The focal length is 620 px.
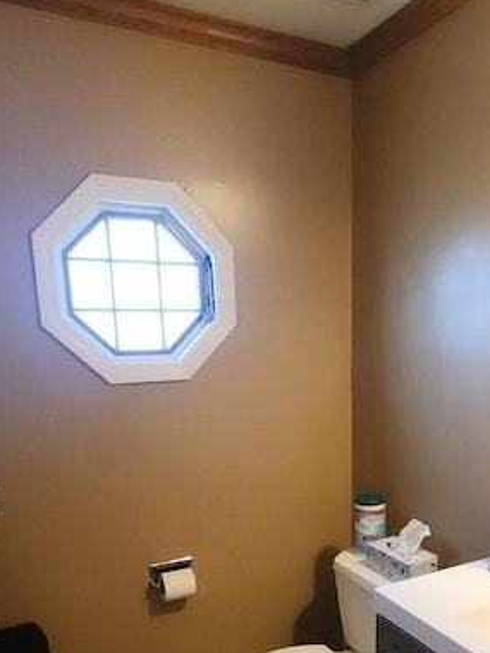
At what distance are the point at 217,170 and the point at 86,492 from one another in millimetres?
1149

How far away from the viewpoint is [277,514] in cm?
229

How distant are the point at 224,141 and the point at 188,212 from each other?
0.89 feet

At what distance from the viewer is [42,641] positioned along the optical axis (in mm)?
1799

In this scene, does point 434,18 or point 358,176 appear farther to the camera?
point 358,176

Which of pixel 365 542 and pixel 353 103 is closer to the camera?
pixel 365 542

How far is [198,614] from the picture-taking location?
7.11 ft

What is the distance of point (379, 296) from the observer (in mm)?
2266

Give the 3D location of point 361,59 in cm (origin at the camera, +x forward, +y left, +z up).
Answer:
(236, -42, 88)

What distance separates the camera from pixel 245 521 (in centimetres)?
224

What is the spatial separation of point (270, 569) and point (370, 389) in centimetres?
80

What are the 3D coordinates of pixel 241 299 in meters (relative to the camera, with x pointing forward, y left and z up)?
(2.25, 0.00, 0.07)

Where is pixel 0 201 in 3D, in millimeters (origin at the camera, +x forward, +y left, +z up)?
(2003, 682, 321)

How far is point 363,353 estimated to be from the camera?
2.35m

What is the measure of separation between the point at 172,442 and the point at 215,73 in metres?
1.21

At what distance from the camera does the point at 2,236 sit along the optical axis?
2001 millimetres

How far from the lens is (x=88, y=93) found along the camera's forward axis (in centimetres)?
211

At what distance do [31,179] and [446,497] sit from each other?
1.59 meters

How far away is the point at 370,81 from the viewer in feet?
7.69

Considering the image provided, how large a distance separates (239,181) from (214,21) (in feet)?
1.49
